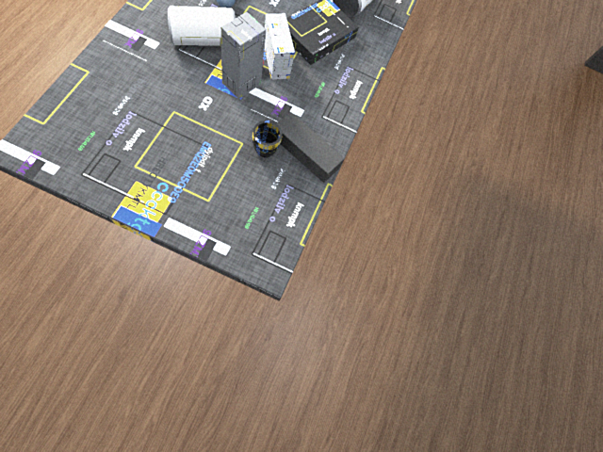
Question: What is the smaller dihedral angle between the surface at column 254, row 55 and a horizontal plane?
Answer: 90 deg

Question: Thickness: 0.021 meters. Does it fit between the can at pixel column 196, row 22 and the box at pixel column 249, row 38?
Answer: Yes

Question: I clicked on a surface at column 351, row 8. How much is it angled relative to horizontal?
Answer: 90 deg

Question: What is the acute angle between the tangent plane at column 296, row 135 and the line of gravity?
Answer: 90 deg

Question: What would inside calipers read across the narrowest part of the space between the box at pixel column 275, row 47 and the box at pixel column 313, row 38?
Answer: 0.011 meters

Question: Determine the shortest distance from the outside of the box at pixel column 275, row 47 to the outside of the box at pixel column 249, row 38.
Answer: 0.025 meters

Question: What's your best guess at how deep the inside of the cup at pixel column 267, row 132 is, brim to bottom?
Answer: 0.050 meters

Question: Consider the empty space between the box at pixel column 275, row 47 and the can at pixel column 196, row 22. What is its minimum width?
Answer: 0.058 meters

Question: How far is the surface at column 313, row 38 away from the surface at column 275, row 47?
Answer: 0.119 meters

